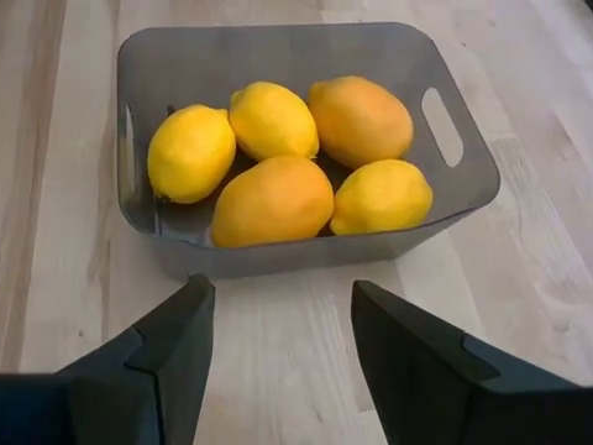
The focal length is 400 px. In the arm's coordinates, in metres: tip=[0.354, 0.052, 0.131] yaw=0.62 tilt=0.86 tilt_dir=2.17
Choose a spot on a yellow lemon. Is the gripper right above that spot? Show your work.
Yellow lemon: at (384, 195)
Going straight down, the gripper lands at: (262, 371)
Gap right in the picture ~ 0.069 m
Gap up in the picture ~ 0.090 m
Picture right, in the arm's axes = (cos(yaw), sin(yaw)) = (cos(0.62), sin(0.62)) = (0.814, 0.581)
Picture up, in the arm's axes = (-sin(yaw), cos(yaw)) = (-0.581, 0.814)
Move = gap right * picture right + gap up * picture up = 0.069 * (0.814, 0.581) + 0.090 * (-0.581, 0.814) = (0.004, 0.113) m
Goal = tip + move = (0.354, 0.052) + (0.004, 0.113) = (0.358, 0.165) m
Distance to move = sqrt(0.004**2 + 0.113**2) = 0.113 m
Lined up (within 0.02 m)? 0.113 >= 0.02, so no
